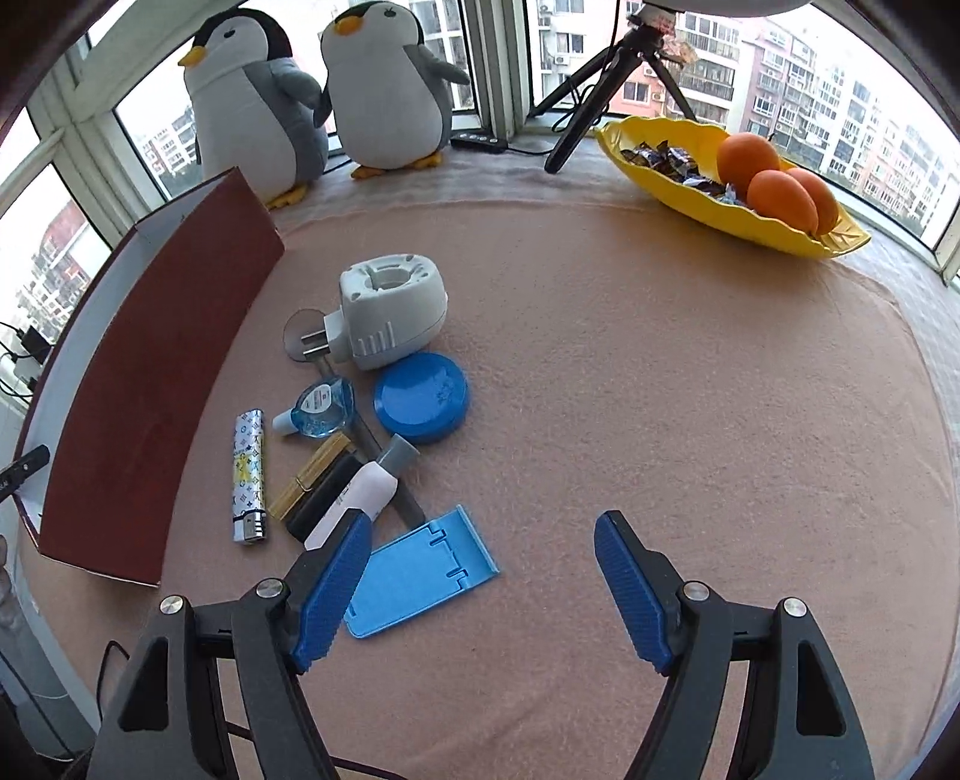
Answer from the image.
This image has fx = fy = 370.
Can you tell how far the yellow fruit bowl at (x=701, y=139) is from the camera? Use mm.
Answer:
266mm
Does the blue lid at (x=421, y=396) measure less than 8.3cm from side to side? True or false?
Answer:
true
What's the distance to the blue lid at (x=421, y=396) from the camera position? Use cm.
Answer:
18.6cm
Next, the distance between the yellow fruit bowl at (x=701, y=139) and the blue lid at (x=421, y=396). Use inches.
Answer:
16.1in
